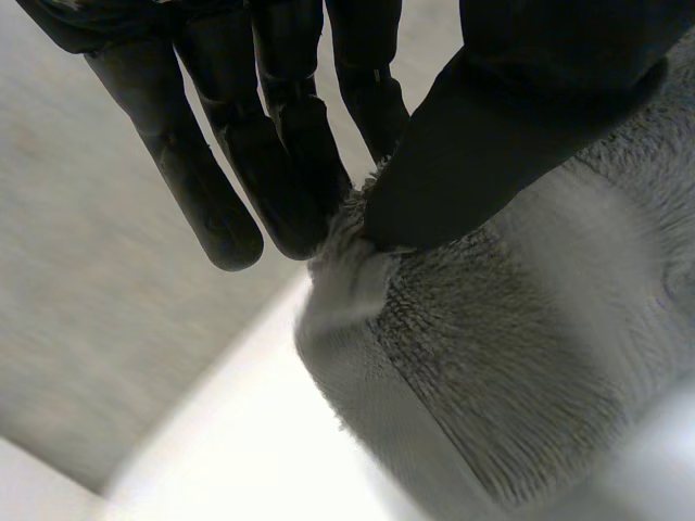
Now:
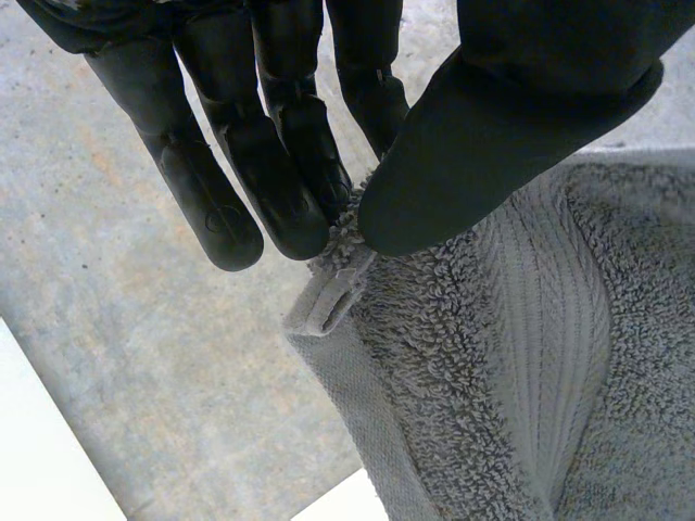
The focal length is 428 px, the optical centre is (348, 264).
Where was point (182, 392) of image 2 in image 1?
out of view
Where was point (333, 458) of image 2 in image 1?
[186, 324]
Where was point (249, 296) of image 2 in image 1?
[44, 185]
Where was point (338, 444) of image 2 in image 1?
[187, 311]
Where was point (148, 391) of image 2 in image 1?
out of view
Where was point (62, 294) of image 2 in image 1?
out of view
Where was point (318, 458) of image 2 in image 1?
[171, 328]
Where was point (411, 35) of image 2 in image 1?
out of view
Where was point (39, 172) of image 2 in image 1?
out of view
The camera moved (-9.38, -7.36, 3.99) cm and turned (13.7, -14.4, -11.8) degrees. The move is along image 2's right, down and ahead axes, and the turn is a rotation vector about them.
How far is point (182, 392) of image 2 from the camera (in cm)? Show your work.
In image 1: out of view, so can't triangulate
Estimated depth ≈ 61.5 cm
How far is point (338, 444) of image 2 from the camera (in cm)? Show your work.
In image 1: (187, 311)
Lens distortion: small
Corrected for the turn = (187, 311) rotated by (-13.7, 14.4, 11.8) degrees = (280, 389)
Disparity in x = 280 - 338 = -58 px
Pixels from centre = 280 - 348 = -68 px
Depth = (focal length * move right - pixels from centre * move ahead) / disparity = (428 * (-9.38) - (-68) * 3.99) / (-58) = (-4014.64 - (-271.32)) / (-58) = -3743.32 / (-58) = 64.5 cm
